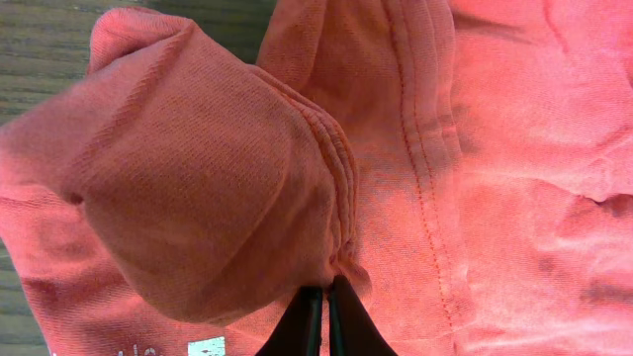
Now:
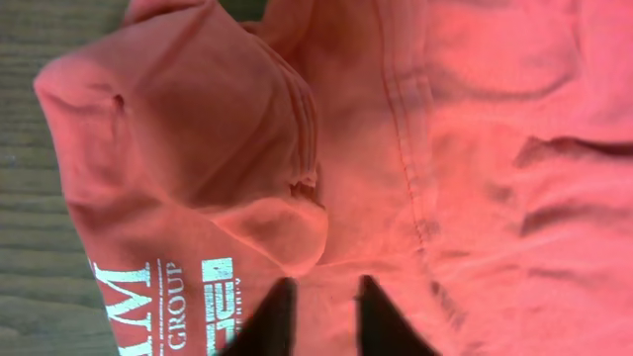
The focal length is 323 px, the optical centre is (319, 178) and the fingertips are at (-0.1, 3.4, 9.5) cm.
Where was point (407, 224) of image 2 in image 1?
[434, 304]
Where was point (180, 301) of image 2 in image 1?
out of view
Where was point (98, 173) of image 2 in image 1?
[60, 253]
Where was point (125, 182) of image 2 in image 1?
[96, 252]
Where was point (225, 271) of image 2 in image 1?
[215, 354]
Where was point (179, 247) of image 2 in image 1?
[161, 328]
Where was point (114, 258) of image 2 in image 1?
[79, 347]
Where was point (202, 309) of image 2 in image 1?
out of view
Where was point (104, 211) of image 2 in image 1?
[69, 287]
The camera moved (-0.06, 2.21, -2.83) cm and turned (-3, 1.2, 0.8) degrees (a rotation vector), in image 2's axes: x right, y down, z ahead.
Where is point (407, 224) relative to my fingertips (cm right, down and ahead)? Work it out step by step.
Same point in image 1: (434, 304)
Lens distortion: small
With the camera's turn undone = (434, 304) rotated by (3, -1.2, -0.8) degrees = (426, 283)
Parallax in y = 283 - 224 = 59 px
Pixels from centre = 283 - 178 = 105 px
Depth = (focal length * move down - pixels from centre * move ahead) / parallax = (323 * 2.21 - 105 * (-2.83)) / 59 = (713.83 - (-297.15)) / 59 = 1010.98 / 59 = 17.1 cm
Right of the camera = (x - centre x) * depth / focal length = (407 - 319) * 17.1 / 323 = 4.7 cm
Down from the camera = (y - centre y) * depth / focal length = (224 - 178) * 17.1 / 323 = 2.4 cm
Offset = (right, down, depth) - fingertips = (4.7, 2.4, 17.1) - (-0.1, 3.4, 9.5) = (4.8, -1.0, 7.6) cm
Between the fingers? no
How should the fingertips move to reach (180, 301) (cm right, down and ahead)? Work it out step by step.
Same point in image 1: out of view, so can't triangulate
Depth ~ 14.5 cm
Right of the camera = (x - centre x) * depth / focal length = (180 - 319) * 14.5 / 323 = -6.2 cm
Down from the camera = (y - centre y) * depth / focal length = (301 - 178) * 14.5 / 323 = 5.5 cm
Offset = (right, down, depth) - fingertips = (-6.2, 5.5, 14.5) - (-0.1, 3.4, 9.5) = (-6.1, 2.1, 5.0) cm
Between the fingers? no
